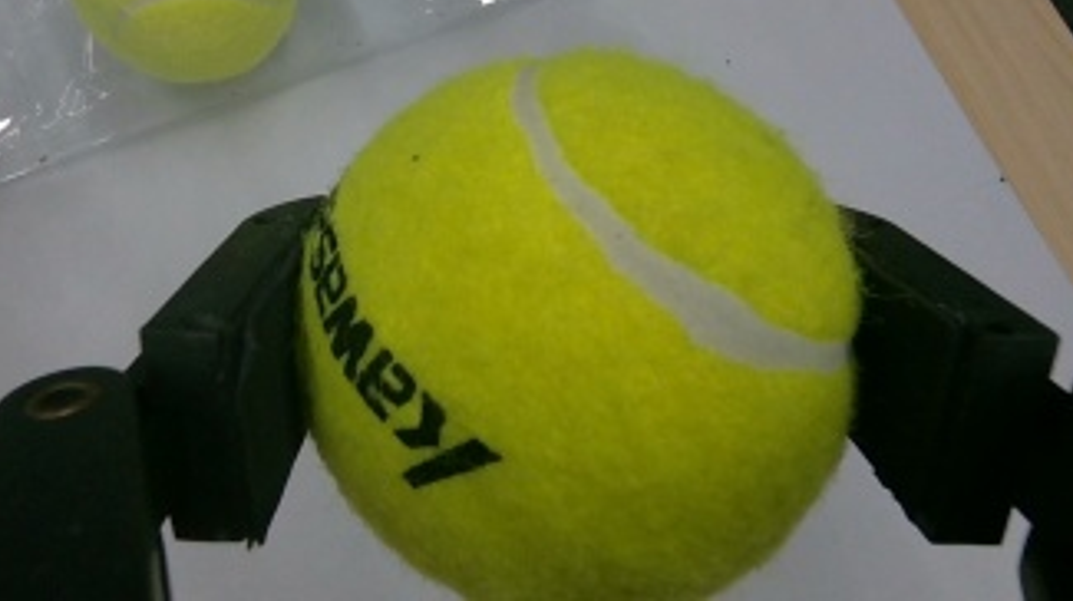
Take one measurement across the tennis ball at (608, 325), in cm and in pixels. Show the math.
Real span ≈ 5.7 cm
Opposite edges: (305, 325), (853, 325)
Apparent span = 853 − 305 = 548 px
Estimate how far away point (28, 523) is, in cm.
5.1
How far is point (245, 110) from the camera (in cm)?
24.9
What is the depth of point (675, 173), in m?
0.068
